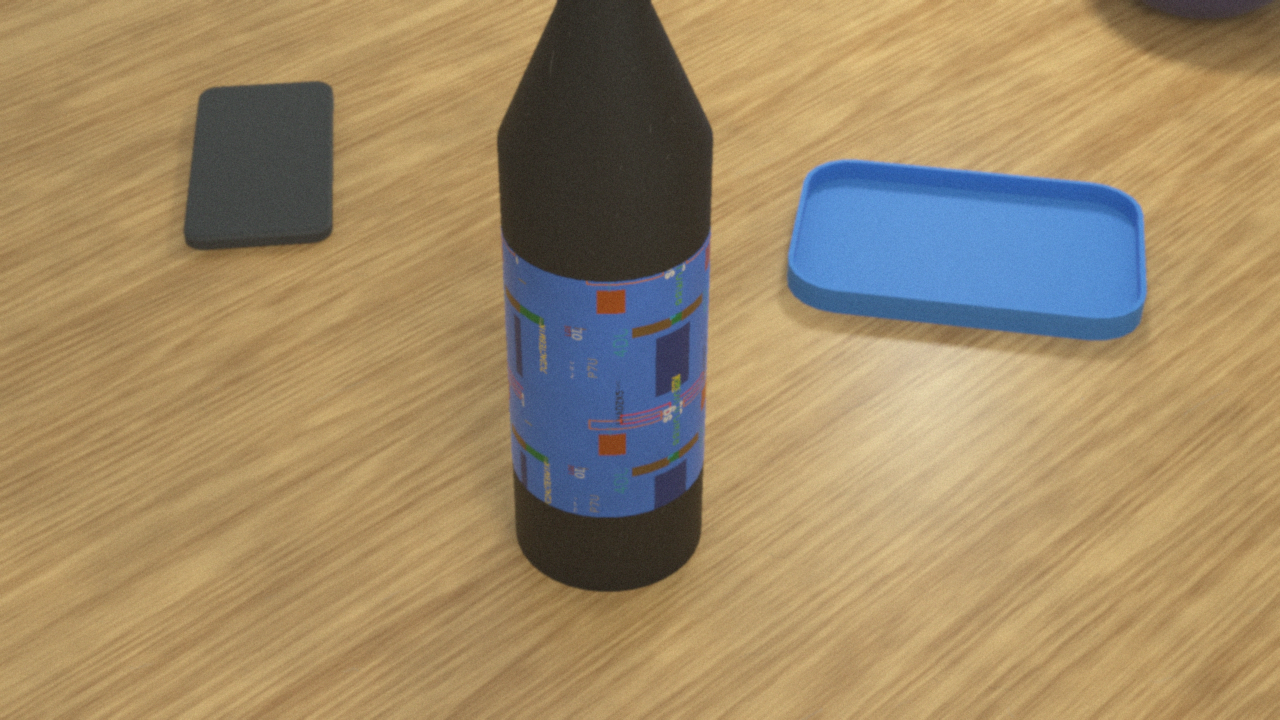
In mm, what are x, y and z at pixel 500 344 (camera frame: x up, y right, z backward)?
(7, -64, -894)

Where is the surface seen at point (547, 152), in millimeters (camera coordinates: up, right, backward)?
(70, -31, -655)

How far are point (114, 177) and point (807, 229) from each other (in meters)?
0.358

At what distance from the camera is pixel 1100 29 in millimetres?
1135

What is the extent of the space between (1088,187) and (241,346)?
42.5 centimetres

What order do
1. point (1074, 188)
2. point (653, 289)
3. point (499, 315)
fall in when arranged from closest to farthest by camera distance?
point (653, 289) < point (499, 315) < point (1074, 188)

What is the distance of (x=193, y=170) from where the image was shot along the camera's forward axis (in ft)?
3.266

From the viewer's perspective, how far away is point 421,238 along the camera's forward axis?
3.157ft

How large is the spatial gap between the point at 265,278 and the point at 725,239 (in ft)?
0.736

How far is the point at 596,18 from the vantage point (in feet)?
2.093

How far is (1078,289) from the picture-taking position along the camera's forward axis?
925 millimetres

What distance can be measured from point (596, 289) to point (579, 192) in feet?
0.130

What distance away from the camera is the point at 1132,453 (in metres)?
0.835

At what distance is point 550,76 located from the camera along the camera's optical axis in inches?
25.62

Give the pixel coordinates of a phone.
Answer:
[261, 166]

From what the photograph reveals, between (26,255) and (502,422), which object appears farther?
(26,255)

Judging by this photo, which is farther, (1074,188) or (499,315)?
(1074,188)

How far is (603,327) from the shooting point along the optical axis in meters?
0.688
